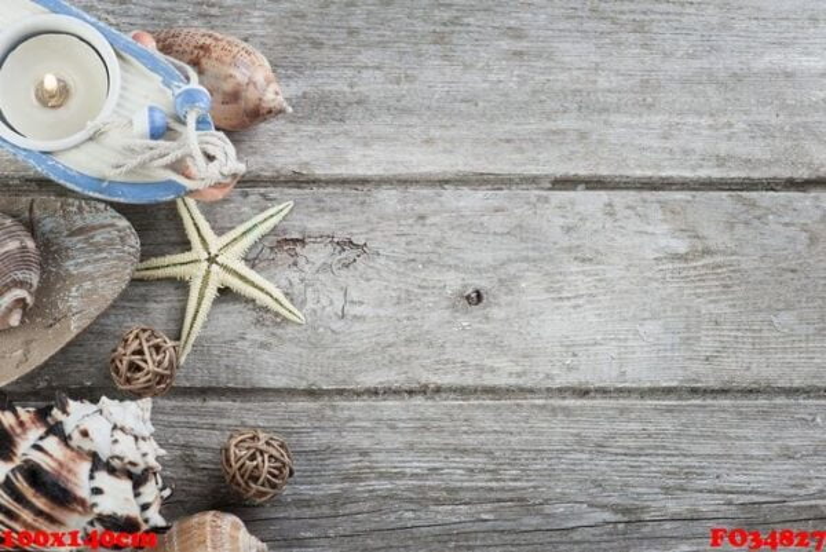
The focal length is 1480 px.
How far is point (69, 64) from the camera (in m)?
0.517
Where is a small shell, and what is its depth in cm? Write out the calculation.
Position in the image: (227, 76)
Edge pixels: (167, 29), (274, 116)
Apparent size = sqrt((274 - 167)**2 + (116 - 29)**2) = 138 px
Physical size ~ 5.0 cm
Depth = focal length * physical size / apparent size = 1480 * 5.0 / 138 = 53.6 cm
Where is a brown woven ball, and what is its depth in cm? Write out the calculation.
Position in the image: (256, 464)
Edge pixels: (231, 435), (280, 492)
Apparent size = sqrt((280 - 231)**2 + (492 - 435)**2) = 75 px
Physical size ~ 2.6 cm
Depth = focal length * physical size / apparent size = 1480 * 2.6 / 75 = 51.3 cm
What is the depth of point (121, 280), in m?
0.540
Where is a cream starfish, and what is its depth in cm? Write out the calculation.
Position in the image: (218, 269)
Edge pixels: (135, 278), (292, 207)
Apparent size = sqrt((292 - 135)**2 + (278 - 207)**2) = 172 px
Physical size ~ 6.4 cm
Depth = focal length * physical size / apparent size = 1480 * 6.4 / 172 = 55.1 cm
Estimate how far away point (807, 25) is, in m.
0.585
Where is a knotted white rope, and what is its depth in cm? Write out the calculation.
Position in the image: (183, 147)
Edge pixels: (94, 131), (245, 165)
Apparent size = sqrt((245 - 94)**2 + (165 - 131)**2) = 155 px
Physical size ~ 5.3 cm
Depth = focal length * physical size / apparent size = 1480 * 5.3 / 155 = 50.6 cm
